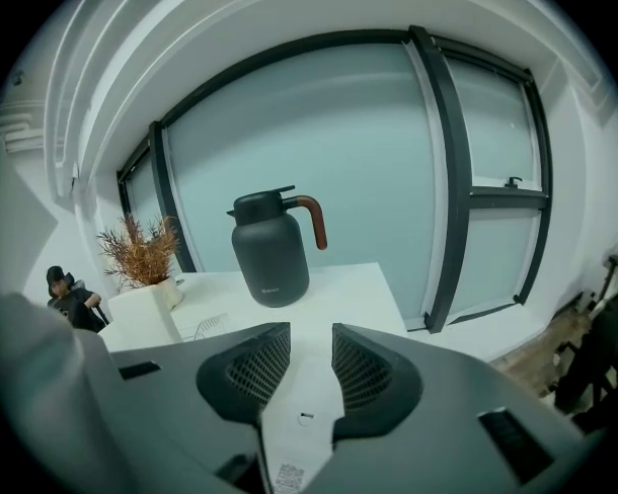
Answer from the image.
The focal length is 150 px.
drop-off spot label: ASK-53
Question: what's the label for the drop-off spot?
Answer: ASK-53

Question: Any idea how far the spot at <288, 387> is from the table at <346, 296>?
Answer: 19.3 cm

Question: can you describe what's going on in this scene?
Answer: it's a wide fisheye view of a bright white room with big frosted-looking window panels in dark frames. a dark jug with a brown handle stands on a white surface near some dried plants, and a gripper's two dark fingers are in the foreground. someone in dark clothes and a cap is off to the left.

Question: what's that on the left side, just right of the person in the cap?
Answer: it's a bunch of dried brownish-orange plants in a light-colored pot or vase.

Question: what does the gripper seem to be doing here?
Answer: probably reaching toward the jug

